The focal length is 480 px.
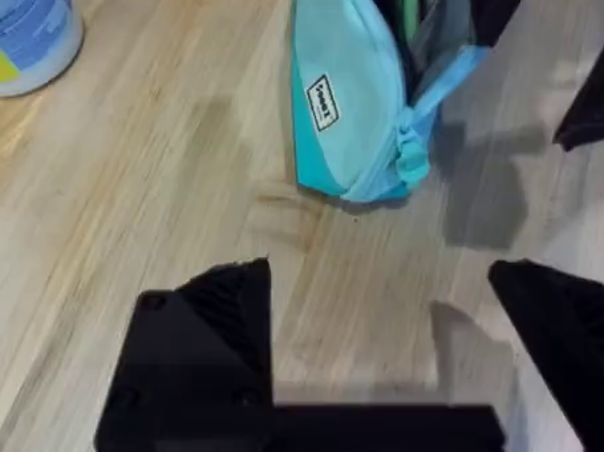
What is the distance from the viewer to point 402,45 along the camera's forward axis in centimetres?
32.1

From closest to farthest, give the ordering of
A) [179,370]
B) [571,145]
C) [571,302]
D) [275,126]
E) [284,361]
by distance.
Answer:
[179,370], [571,302], [571,145], [284,361], [275,126]

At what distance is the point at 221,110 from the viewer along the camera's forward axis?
1.153 ft

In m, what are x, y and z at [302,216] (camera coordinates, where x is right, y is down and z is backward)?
(0.000, -0.006, -0.322)

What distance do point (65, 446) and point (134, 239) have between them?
0.429 feet

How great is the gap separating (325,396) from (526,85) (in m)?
0.258

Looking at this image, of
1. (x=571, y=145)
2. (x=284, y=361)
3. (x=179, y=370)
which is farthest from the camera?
(x=284, y=361)

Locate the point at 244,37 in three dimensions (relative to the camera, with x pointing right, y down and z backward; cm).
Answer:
(-4.4, -14.5, -37.4)

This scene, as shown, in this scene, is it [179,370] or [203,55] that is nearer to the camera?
[179,370]

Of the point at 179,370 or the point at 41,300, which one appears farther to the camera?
the point at 41,300

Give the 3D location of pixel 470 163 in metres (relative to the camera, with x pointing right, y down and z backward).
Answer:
(0.113, -0.042, -0.335)

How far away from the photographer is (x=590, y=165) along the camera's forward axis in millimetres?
334

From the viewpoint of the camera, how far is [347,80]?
11.20 inches

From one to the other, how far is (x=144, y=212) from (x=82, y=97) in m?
0.110

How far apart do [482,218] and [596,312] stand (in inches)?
6.28

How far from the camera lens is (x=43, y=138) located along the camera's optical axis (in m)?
0.345

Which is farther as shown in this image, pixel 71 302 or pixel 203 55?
pixel 203 55

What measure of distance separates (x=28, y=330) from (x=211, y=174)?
156 millimetres

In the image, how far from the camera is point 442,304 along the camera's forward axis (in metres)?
0.301

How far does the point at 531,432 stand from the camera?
0.904ft

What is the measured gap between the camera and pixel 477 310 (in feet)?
0.983

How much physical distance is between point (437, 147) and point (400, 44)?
73mm

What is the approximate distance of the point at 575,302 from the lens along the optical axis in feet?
0.558
